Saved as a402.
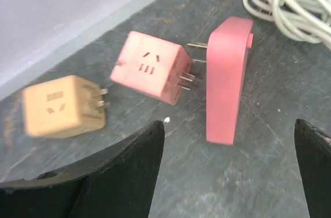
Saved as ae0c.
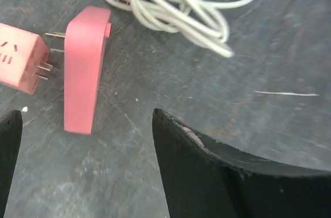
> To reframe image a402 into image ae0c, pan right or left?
right
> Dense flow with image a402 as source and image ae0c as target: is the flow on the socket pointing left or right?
left
